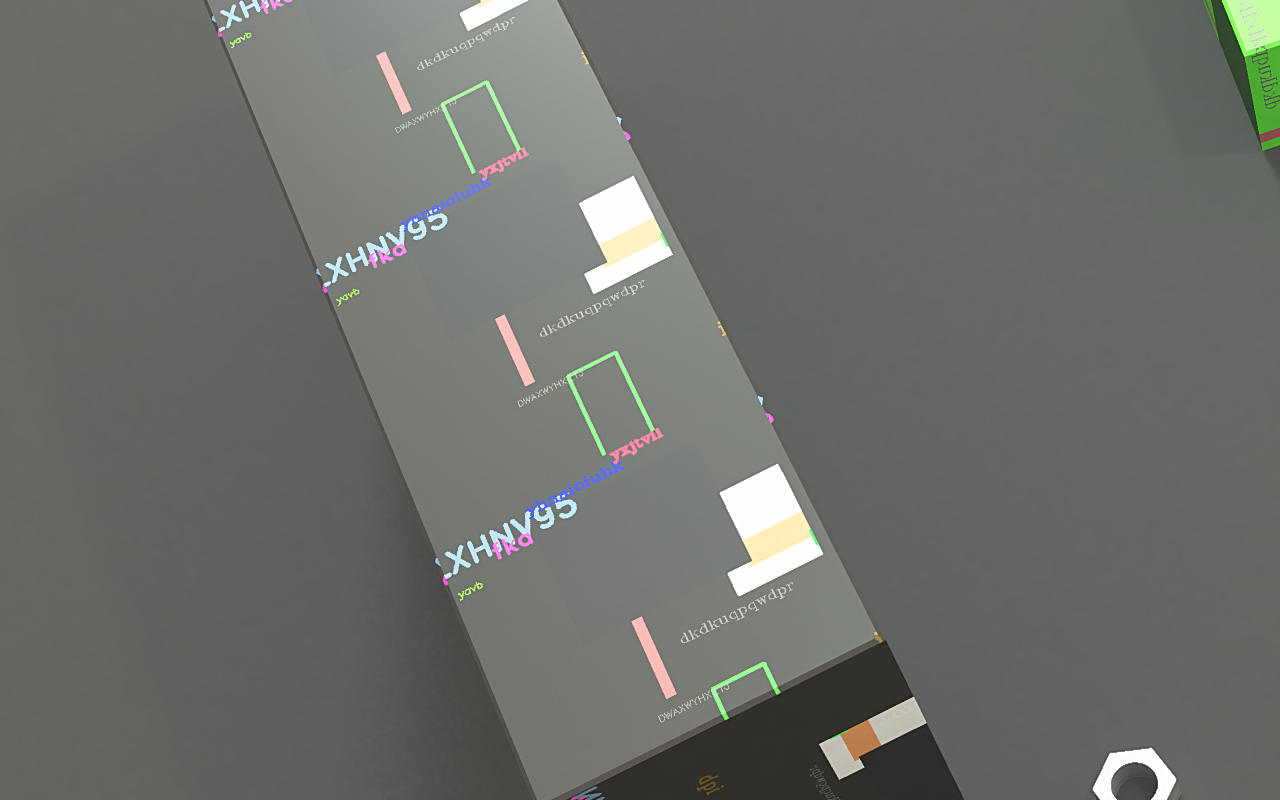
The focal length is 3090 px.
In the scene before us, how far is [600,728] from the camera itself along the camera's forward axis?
51.6cm

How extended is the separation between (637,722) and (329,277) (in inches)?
4.54

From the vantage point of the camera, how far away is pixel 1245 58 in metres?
0.730

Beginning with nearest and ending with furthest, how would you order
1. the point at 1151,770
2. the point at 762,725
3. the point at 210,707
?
the point at 762,725 → the point at 1151,770 → the point at 210,707

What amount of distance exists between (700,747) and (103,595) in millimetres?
316

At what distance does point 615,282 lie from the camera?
0.560m

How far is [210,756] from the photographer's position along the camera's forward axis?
0.762 m

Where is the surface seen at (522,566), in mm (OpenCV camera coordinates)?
(-20, 29, 536)

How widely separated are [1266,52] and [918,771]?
251mm

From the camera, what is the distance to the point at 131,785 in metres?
0.764

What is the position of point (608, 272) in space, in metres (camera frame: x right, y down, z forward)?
(-0.006, -0.023, 0.561)

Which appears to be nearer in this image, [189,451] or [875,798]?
[875,798]

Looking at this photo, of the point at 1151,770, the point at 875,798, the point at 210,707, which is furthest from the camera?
the point at 210,707

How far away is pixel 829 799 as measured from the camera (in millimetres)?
548

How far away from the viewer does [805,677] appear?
511mm

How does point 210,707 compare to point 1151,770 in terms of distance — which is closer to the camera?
point 1151,770

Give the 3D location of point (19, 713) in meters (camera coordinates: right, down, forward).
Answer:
(-0.157, 0.080, 0.783)

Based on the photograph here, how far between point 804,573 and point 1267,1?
0.905ft

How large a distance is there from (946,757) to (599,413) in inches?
7.68

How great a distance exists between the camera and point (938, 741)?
0.710 metres

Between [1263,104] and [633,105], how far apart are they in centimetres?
17.1

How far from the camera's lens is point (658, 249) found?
0.561 metres

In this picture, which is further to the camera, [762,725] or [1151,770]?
[1151,770]
